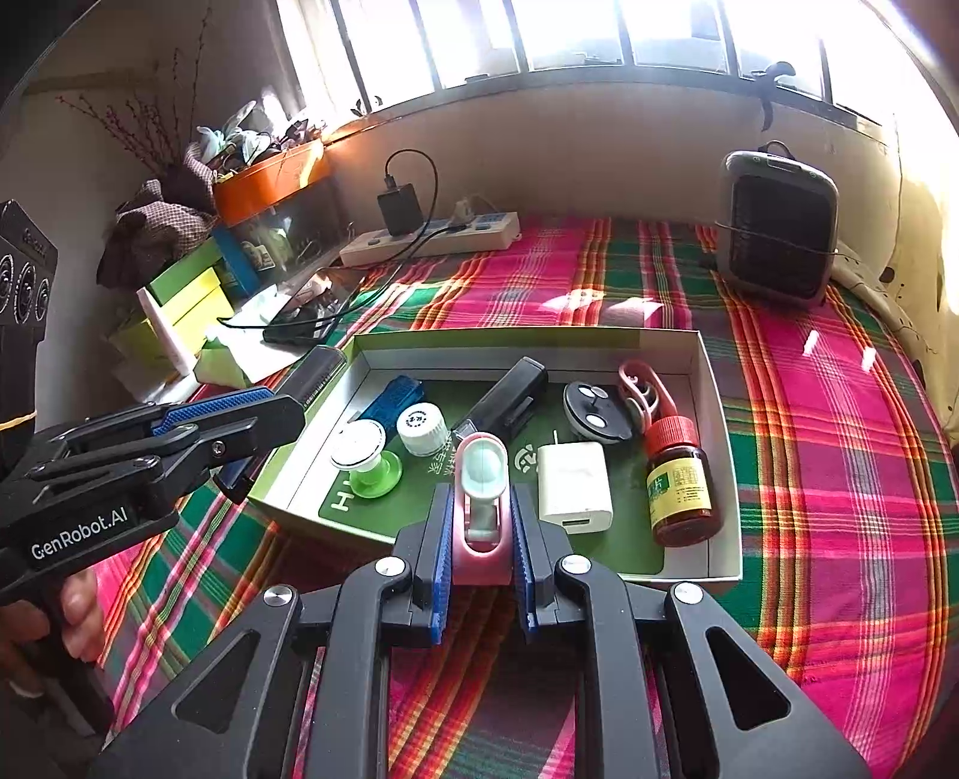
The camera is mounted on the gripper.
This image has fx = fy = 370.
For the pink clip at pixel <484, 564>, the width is 1.7 centimeters.
